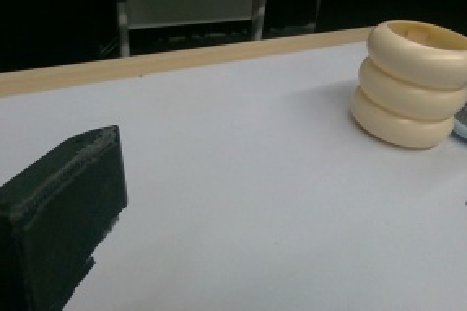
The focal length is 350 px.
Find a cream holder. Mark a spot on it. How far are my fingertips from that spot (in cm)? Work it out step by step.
Where the fingertips would meet: at (295, 139), depth ≈ 11.4 cm
Cream holder: at (418, 69), depth ≈ 29.4 cm
Ahead = object depth − fingertip depth = 29.4 − 11.4 = 18.0 cm
Right of the fingertips ≈ 11.8 cm
Down from the fingertips ≈ -4.6 cm
Distance = √(ahead² + right² + down²) = √(18.0² + 11.8² + (-4.6)²) = 22.0 cm
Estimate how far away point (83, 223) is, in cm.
7.0
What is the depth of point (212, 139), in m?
0.314
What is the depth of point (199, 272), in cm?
20.6
